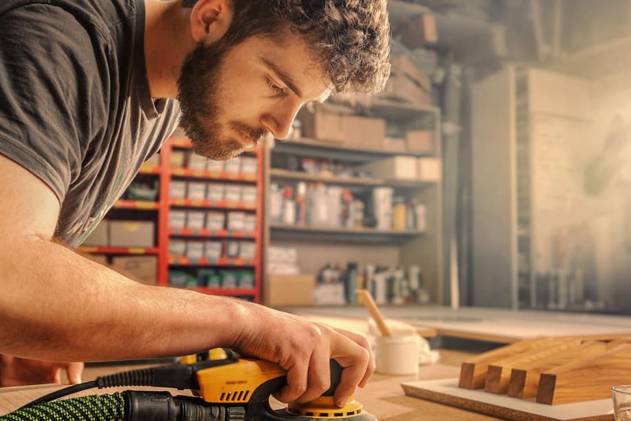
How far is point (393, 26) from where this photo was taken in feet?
15.5

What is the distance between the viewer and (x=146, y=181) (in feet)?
12.4

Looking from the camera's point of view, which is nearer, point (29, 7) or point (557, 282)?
point (29, 7)

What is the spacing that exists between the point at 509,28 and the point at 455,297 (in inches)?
82.5

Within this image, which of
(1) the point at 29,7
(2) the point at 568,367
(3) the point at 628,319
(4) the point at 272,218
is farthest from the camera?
(4) the point at 272,218

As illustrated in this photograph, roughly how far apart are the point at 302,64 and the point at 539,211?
14.2 ft

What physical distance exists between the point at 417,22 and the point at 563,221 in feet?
5.97

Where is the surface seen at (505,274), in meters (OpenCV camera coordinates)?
(1.37, 0.47, 4.97)

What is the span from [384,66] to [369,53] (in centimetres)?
8

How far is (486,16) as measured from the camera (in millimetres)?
5140

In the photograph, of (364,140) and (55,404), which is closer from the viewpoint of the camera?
(55,404)

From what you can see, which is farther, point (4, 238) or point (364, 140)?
point (364, 140)

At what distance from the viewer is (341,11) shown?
39.2 inches

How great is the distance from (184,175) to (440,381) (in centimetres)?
276

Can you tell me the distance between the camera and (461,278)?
5.22 metres

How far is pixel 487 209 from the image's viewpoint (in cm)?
516

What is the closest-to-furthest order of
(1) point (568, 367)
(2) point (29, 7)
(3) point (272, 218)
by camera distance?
(2) point (29, 7)
(1) point (568, 367)
(3) point (272, 218)

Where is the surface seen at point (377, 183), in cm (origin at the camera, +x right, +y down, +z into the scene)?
(44, -19, 487)

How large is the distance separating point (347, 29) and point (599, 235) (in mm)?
4567

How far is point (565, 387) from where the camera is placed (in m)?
1.10

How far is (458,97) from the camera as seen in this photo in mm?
5402

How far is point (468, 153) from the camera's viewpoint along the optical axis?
534 centimetres

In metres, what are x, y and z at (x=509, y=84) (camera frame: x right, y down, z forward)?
(1.43, -0.93, 5.09)
